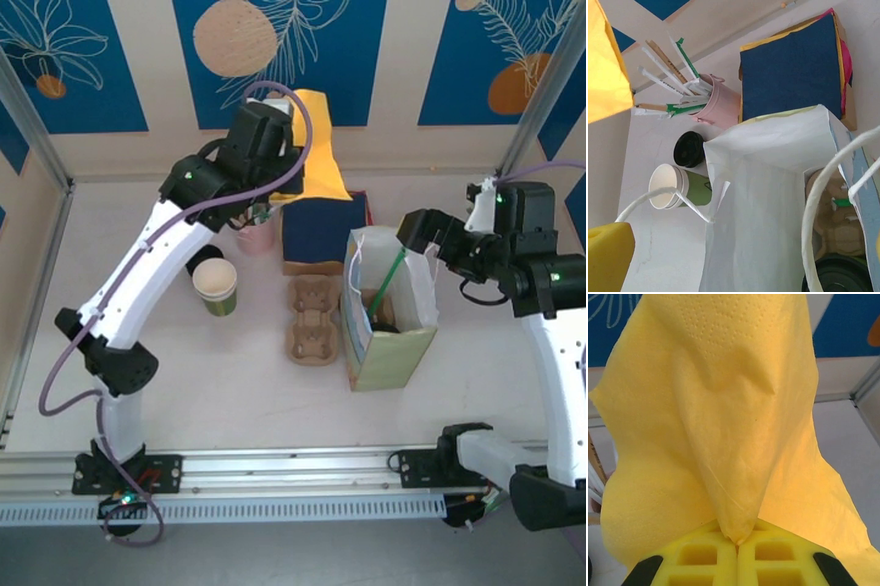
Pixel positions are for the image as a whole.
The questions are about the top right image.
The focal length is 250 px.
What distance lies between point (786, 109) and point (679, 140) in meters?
0.31

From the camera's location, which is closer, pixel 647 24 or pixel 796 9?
pixel 796 9

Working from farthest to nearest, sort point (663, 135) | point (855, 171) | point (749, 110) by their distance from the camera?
point (663, 135) > point (749, 110) > point (855, 171)

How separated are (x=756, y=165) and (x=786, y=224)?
0.329 feet

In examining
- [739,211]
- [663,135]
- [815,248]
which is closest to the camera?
[739,211]

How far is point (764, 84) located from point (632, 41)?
1.537 feet

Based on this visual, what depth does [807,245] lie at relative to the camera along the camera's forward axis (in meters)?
0.08

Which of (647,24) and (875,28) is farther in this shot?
(647,24)

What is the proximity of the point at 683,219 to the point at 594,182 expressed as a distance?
416mm

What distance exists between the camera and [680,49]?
0.48 m

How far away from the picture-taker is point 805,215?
0.08 meters

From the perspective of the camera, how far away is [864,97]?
397mm

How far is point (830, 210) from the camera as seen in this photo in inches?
14.96

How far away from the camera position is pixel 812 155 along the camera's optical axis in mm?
292

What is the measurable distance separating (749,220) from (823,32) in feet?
1.13

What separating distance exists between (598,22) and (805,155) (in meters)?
0.24

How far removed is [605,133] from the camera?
90.1 cm

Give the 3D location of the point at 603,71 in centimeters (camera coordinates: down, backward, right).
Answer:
(-5.7, -19.3, -9.9)

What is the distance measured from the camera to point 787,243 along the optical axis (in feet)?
1.04

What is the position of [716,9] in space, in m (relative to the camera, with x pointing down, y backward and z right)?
(-0.337, -0.611, -0.041)

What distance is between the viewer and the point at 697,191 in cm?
50.5

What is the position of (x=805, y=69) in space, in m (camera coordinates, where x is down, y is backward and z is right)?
(-0.136, -0.426, 0.127)
